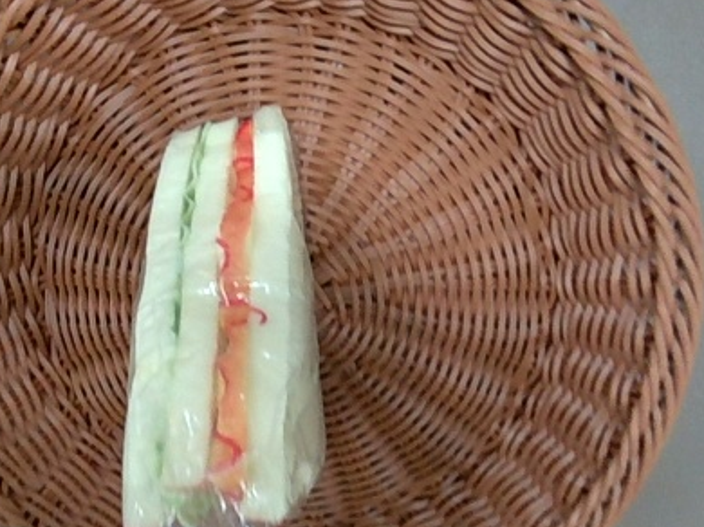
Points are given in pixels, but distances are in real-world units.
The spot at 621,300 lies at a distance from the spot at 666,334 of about 0.9 inches.
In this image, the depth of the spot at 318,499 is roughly 12.0 inches.
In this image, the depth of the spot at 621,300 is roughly 10.2 inches.
